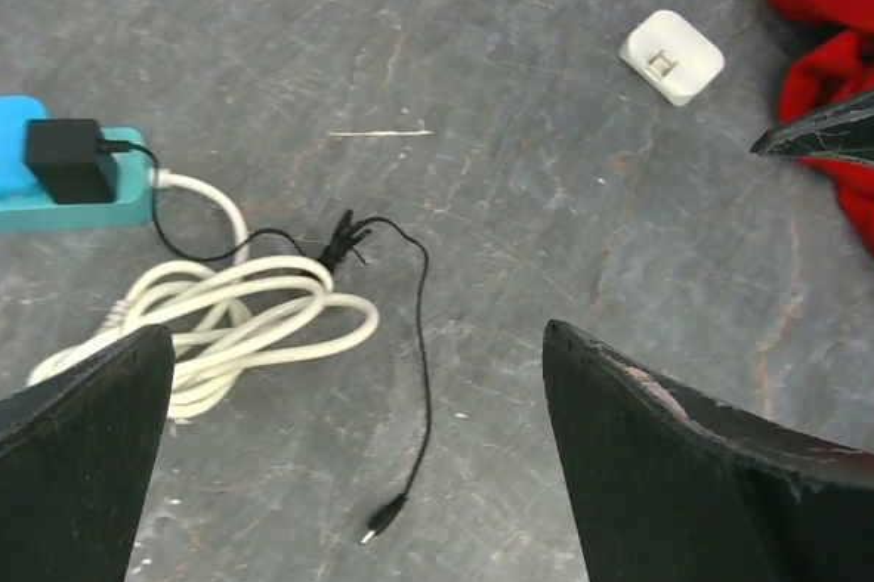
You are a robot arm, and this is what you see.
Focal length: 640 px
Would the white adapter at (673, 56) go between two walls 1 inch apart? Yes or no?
No
